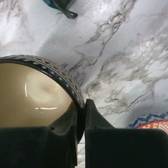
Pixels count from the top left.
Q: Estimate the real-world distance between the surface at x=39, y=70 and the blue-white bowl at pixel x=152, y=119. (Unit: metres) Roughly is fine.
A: Roughly 0.14 m.
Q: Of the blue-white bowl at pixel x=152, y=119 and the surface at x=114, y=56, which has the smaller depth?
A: The blue-white bowl at pixel x=152, y=119, it seems.
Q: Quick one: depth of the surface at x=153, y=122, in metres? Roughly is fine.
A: Somewhere near 0.15 m.
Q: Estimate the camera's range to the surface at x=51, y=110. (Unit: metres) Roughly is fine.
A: Its depth is about 0.18 m.
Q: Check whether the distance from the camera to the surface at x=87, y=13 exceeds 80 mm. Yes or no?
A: yes
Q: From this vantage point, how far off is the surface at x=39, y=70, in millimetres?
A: Maybe 101 mm.
